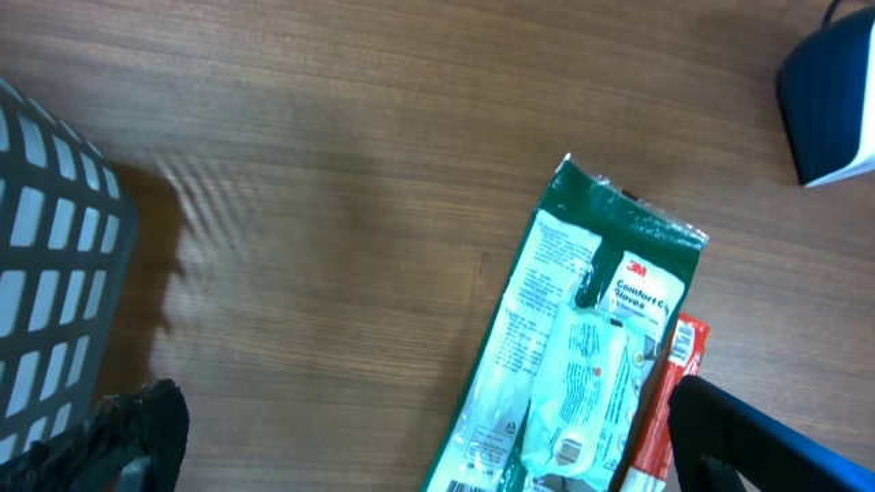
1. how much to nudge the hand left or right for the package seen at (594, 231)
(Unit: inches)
right by 4.5
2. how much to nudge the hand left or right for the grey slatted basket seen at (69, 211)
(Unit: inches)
left by 6.7
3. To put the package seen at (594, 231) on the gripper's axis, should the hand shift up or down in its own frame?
down
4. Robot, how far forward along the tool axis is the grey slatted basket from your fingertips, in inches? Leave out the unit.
4.7
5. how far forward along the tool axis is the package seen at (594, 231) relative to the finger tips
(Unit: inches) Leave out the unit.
8.9
